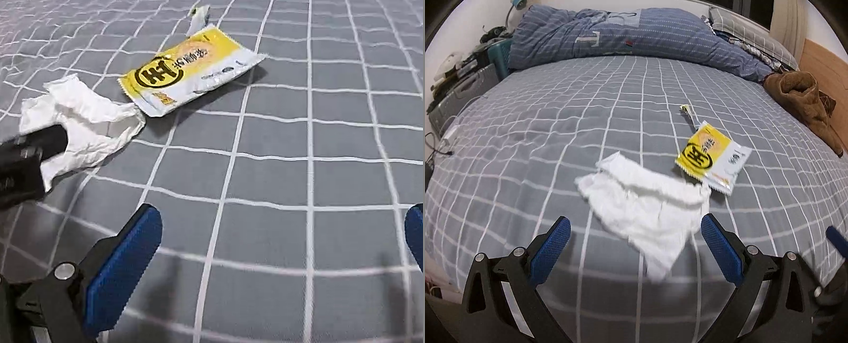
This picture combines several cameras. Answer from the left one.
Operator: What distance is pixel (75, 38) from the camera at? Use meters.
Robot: approx. 0.336 m
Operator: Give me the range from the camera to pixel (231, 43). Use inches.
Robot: approx. 10.2 in
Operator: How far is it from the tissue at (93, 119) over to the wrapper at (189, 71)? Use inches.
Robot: approx. 3.6 in
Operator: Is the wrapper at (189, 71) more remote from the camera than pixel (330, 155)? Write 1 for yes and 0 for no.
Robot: 1
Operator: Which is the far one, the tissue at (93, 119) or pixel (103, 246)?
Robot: the tissue at (93, 119)
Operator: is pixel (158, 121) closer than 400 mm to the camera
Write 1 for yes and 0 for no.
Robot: 1
